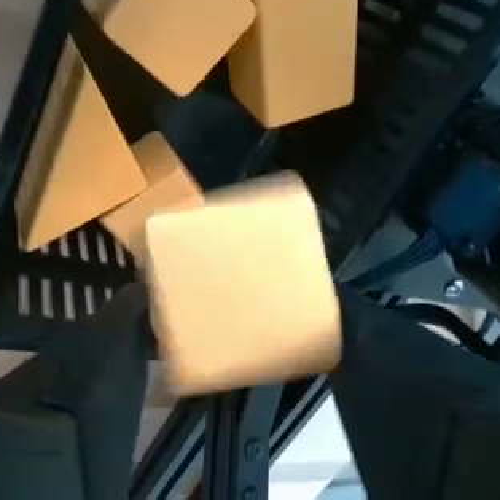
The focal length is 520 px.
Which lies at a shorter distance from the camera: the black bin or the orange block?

the orange block

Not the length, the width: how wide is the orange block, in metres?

0.032 m

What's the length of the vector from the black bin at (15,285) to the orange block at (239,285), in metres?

0.082 m

